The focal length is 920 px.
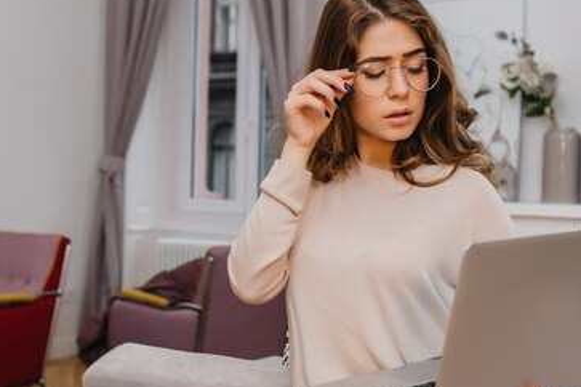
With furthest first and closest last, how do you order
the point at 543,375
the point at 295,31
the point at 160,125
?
the point at 160,125 > the point at 295,31 > the point at 543,375

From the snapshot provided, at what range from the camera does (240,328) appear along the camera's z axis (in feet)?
10.8

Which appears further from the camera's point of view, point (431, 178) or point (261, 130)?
point (261, 130)

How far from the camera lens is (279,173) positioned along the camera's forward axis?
52.8 inches

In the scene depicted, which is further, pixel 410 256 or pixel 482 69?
pixel 482 69

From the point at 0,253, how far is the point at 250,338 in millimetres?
1782

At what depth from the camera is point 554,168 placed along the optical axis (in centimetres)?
417

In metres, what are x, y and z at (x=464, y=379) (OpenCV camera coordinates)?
(0.20, 0.21, 1.03)

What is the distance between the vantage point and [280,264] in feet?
4.49

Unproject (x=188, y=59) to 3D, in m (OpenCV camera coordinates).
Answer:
(-0.67, -0.88, 6.05)

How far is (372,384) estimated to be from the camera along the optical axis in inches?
46.5

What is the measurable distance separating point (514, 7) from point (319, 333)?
3506mm

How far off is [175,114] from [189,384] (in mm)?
4671

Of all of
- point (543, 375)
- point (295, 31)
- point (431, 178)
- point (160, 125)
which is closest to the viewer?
point (543, 375)

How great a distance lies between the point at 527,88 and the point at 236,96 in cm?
220

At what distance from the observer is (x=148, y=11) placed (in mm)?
5705

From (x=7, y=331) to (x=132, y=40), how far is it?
2.30m

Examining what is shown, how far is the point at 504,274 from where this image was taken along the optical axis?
1.02 metres

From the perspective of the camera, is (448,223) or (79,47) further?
(79,47)

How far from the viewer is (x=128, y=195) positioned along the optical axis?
5993mm

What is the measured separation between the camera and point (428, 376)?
1.22 m

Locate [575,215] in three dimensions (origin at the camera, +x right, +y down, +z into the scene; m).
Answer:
(1.27, 0.10, 4.03)

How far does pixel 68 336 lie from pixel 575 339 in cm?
501
